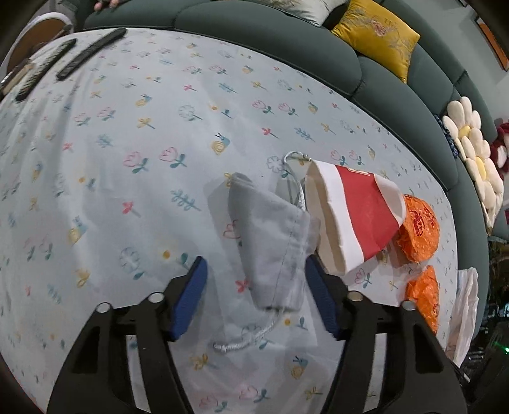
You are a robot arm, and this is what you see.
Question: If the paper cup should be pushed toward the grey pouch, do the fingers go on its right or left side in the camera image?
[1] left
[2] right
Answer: 2

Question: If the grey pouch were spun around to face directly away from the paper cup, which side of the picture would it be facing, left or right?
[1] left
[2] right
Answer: 1

